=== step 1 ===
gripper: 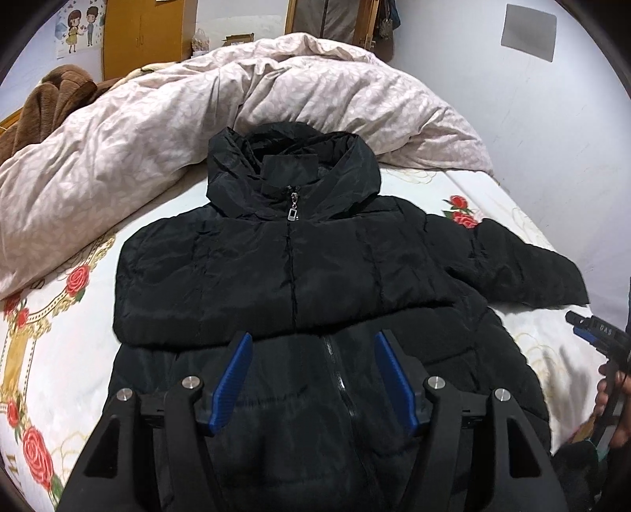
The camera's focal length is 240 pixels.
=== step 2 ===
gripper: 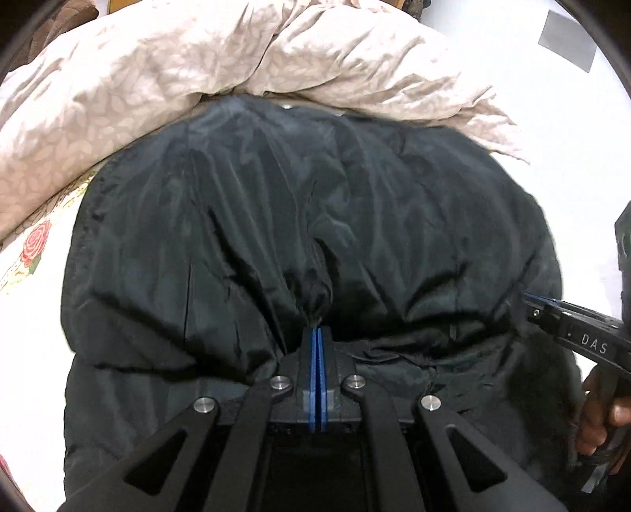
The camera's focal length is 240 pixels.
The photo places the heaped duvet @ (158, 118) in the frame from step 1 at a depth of 288 mm.
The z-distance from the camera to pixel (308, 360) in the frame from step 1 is 216 mm.
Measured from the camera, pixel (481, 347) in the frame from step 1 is 221 mm away.
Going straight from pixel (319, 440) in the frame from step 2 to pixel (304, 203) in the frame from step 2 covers 112 mm.
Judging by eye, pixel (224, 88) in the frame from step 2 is 295 mm from the camera.
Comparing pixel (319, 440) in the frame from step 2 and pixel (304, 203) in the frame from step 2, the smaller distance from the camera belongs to pixel (319, 440) in the frame from step 2.
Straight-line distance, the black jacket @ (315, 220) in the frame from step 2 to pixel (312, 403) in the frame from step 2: 91 mm.
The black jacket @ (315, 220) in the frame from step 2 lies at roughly 127 mm from the camera.
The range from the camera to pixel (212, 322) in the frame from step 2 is 107 mm.
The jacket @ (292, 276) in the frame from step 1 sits 241 mm from the camera.
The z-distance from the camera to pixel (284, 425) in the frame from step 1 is 171 mm.
